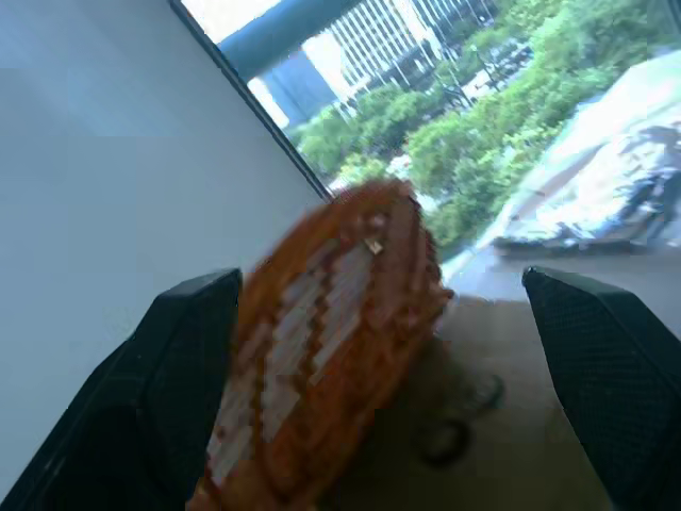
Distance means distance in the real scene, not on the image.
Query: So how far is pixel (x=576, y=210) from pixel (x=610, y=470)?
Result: 402 millimeters
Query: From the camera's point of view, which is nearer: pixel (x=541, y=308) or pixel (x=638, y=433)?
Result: Pixel (x=638, y=433)
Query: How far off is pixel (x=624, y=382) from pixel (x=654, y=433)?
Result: 8 millimeters
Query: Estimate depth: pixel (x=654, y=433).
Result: 61 millimeters
